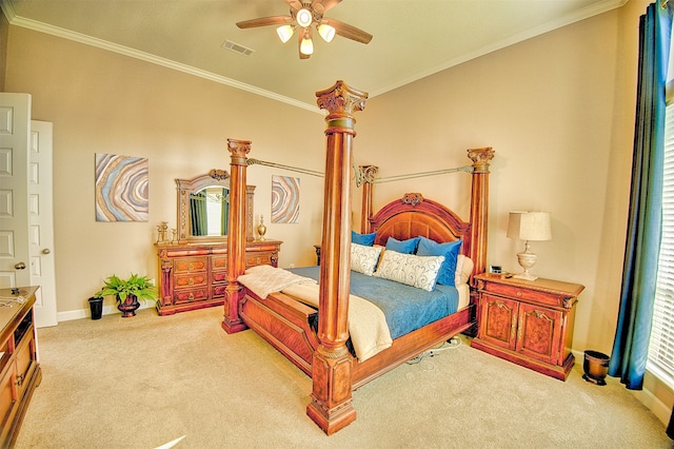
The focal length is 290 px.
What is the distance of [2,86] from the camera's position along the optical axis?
3188 mm

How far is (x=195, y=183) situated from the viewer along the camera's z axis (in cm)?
433

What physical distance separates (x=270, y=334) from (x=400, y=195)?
2908 millimetres

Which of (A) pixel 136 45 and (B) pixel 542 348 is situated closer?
(B) pixel 542 348

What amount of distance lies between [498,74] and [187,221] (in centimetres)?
461

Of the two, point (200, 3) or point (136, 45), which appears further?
point (136, 45)

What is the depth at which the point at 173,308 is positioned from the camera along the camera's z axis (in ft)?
12.6

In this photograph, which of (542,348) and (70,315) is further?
(70,315)

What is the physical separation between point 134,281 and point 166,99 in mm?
2553

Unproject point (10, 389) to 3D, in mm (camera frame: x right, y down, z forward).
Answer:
(-2007, 1012, 1776)

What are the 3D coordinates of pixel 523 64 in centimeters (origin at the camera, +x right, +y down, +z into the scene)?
(214, -183, 332)

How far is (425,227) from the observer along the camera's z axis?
4020 millimetres

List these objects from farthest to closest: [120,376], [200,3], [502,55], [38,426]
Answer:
[502,55] → [200,3] → [120,376] → [38,426]

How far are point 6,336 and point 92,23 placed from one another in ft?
11.2

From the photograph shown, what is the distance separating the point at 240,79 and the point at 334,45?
176cm

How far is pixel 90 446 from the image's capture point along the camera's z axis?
1720 millimetres

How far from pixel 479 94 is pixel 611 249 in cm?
225

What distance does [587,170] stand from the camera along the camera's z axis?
9.36 ft

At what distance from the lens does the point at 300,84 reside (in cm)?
471

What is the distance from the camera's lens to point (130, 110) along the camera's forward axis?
3.86 metres

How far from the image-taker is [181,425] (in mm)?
1916

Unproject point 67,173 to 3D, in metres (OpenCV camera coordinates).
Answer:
(-3.29, -0.62, 3.54)

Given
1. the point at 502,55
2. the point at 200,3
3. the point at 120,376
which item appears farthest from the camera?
the point at 502,55
